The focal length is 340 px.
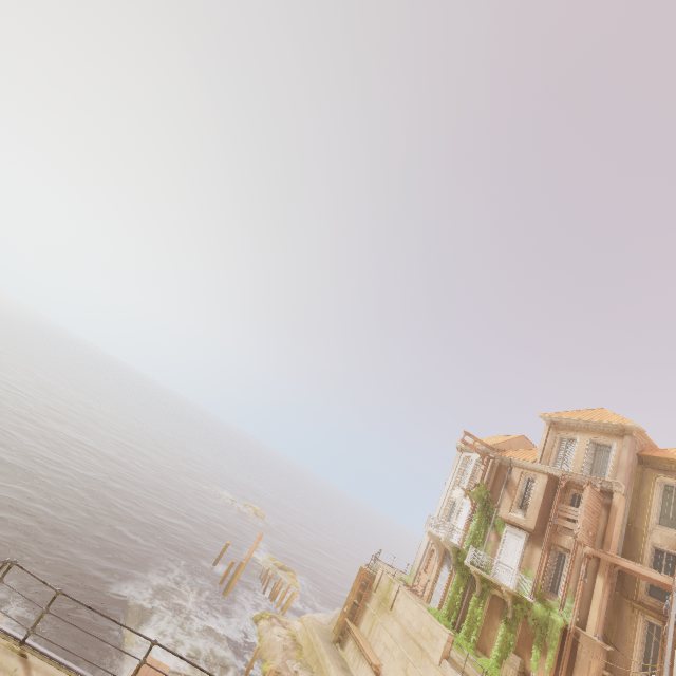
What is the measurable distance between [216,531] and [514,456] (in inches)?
1560

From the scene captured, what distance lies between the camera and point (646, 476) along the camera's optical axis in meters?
21.5

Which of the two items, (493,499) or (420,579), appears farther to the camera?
(420,579)

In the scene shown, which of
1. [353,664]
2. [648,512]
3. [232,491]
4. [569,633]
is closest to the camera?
[569,633]

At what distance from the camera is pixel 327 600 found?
44469mm

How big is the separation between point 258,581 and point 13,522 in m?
22.5

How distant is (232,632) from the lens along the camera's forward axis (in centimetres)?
2609

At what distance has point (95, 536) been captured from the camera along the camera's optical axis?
28.2 meters

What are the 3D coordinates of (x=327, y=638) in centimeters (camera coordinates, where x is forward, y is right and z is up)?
(2419, -72, -2150)

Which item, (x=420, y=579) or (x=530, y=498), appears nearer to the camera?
(x=530, y=498)

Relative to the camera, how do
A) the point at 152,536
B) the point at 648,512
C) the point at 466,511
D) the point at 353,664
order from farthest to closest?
the point at 152,536 > the point at 466,511 > the point at 353,664 > the point at 648,512

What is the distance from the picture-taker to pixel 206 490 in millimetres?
64500

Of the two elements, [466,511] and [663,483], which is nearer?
[663,483]

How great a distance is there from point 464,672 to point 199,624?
17.4 m

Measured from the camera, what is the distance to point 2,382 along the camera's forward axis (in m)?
57.1

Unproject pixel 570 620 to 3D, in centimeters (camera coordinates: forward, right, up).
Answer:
(1866, 1286, -1560)

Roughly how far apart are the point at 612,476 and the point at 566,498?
3.12 metres

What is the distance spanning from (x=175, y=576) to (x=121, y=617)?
935 cm

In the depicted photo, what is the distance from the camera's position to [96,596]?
70.9 feet

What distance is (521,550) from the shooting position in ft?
74.1

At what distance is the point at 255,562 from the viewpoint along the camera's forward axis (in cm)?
4078

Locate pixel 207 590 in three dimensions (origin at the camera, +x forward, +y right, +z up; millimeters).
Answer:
(29812, -11506, -22313)

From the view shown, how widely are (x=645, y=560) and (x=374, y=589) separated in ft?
55.0
